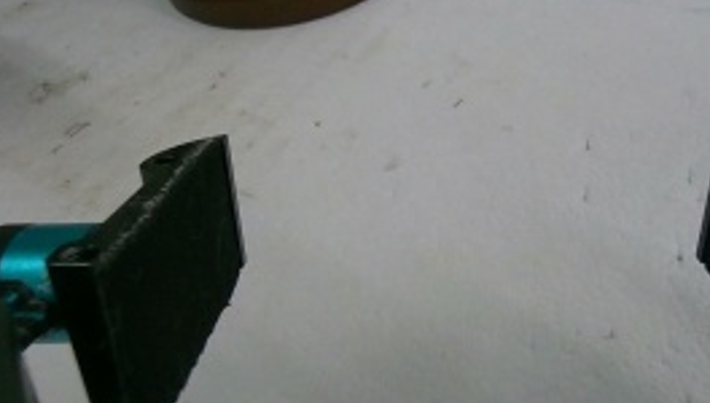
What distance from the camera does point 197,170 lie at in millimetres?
92

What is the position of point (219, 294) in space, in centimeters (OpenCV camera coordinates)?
(-2.2, 1.5, 9.8)

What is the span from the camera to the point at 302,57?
0.694 feet

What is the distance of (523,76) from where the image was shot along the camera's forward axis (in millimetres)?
183

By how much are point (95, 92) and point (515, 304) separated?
0.168 m

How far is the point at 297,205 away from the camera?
16.5cm

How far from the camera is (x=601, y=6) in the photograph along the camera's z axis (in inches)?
7.91

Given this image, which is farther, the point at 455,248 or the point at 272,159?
the point at 272,159

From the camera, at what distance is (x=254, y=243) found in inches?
6.24

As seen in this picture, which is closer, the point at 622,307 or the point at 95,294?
the point at 95,294

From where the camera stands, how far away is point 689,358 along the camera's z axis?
0.114 meters

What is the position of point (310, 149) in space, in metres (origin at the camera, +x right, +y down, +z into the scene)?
(-0.013, -0.016, 0.179)

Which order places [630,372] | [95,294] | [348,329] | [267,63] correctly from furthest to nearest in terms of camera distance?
1. [267,63]
2. [348,329]
3. [630,372]
4. [95,294]

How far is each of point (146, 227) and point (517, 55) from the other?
0.149m

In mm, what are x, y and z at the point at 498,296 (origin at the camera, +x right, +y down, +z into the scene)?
(34, 22, 133)

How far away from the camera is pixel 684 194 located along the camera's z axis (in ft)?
0.463

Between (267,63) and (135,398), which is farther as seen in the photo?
(267,63)

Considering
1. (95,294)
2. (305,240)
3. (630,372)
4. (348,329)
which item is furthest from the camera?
(305,240)

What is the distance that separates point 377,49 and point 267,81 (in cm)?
4.0

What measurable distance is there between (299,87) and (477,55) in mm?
61

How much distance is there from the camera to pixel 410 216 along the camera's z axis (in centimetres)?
15.4

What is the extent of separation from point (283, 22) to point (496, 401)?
16.4cm

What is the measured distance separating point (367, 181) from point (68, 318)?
0.105m
